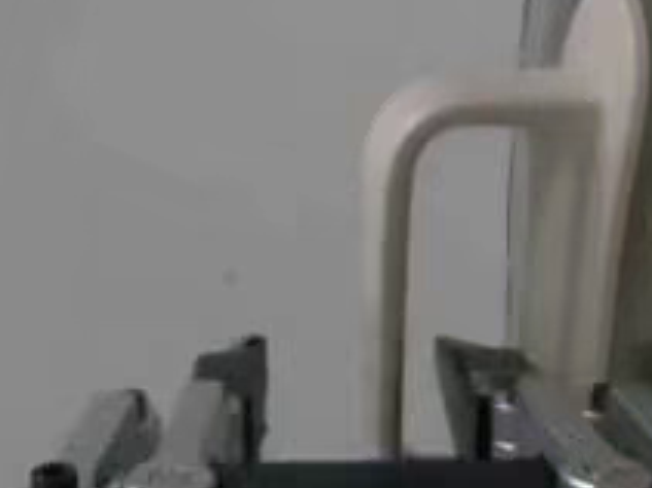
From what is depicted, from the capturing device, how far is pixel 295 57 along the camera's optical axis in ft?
1.665

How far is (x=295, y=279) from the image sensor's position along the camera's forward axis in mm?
538

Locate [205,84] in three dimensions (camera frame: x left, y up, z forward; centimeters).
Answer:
(6.1, 8.1, 51.0)

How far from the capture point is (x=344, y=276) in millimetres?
539

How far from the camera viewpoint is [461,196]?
1.738ft

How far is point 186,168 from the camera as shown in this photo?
1.709ft

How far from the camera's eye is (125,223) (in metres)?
0.528

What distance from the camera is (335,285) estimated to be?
53.9 cm

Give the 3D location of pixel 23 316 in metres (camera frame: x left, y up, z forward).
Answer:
(0.160, -0.037, 0.539)

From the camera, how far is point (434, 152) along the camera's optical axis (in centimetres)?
52.4

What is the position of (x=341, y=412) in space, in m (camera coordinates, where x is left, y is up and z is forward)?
(-0.008, -0.089, 0.558)

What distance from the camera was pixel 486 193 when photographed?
530 mm
